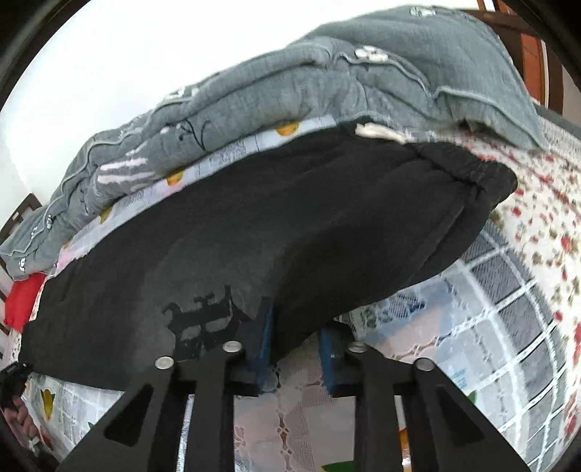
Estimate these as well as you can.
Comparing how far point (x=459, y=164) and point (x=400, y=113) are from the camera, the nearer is point (x=459, y=164).
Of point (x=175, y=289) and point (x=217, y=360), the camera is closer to point (x=217, y=360).
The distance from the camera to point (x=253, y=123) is thirty-five centimetres.
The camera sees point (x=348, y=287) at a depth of twelve centimetres.
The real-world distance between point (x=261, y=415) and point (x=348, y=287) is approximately nine centimetres.
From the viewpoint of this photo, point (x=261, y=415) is ten centimetres away.
